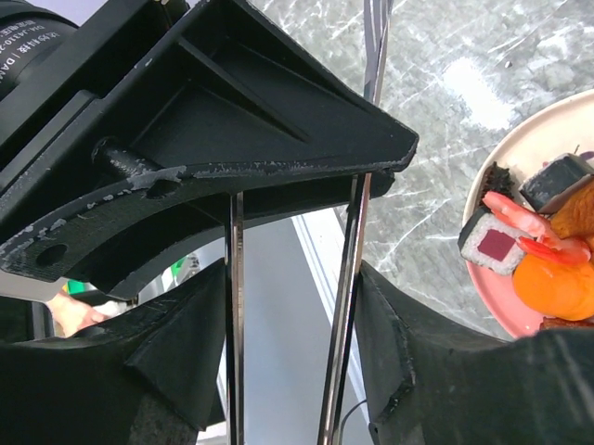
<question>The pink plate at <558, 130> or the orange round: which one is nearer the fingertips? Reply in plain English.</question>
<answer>The orange round.</answer>
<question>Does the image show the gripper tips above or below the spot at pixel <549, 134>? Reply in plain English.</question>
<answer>In the image, the gripper tips are below the spot at pixel <549, 134>.</answer>
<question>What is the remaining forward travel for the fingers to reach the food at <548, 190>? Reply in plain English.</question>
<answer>Still 9 cm.</answer>
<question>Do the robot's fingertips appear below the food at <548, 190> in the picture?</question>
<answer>Yes.</answer>
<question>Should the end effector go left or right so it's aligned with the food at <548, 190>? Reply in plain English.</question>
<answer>Easy: right.</answer>
